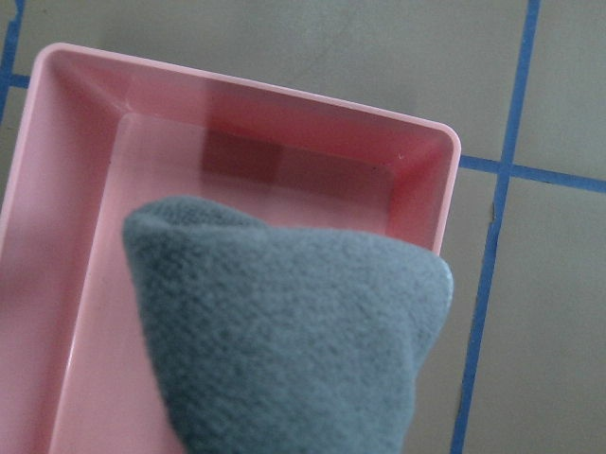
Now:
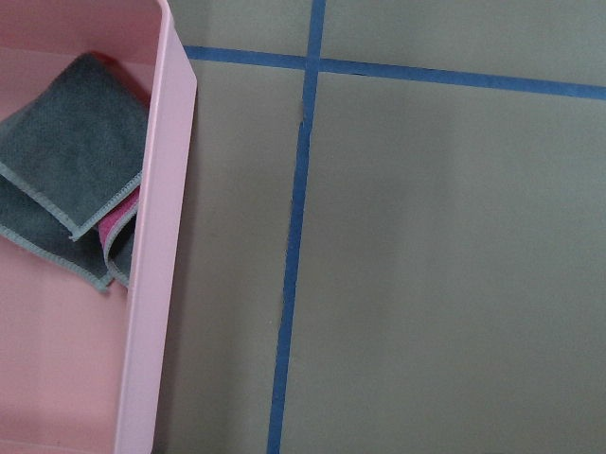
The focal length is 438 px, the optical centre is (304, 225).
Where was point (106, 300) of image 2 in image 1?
hidden
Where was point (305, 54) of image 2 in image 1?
[499, 159]
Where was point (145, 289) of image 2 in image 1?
hidden
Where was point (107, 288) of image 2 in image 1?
hidden
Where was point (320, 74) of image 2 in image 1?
[511, 179]
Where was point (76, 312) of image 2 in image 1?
hidden
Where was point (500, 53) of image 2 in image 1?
out of view
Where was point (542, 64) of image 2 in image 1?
out of view
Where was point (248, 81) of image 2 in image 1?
hidden
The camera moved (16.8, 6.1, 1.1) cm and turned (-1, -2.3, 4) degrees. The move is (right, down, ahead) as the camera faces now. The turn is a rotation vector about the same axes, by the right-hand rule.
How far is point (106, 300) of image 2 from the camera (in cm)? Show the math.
In image 1: hidden, so can't triangulate
Depth ≈ 34.0 cm
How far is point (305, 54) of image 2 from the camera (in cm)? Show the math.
In image 1: (499, 159)
Lens distortion: small
Without the rotation = (499, 159) rotated by (1, 2.3, -4) degrees = (516, 135)
Parallax in x = 516 − 305 = 211 px
Pixels from centre = 516 − 304 = 212 px
Depth = (focal length × move right − pixels from centre × move ahead) / parallax = (438 × 16.8 − 212 × 1.1) / 211 = (7358.4 − 233.2) / 211 = 7125.2 / 211 = 33.8 cm
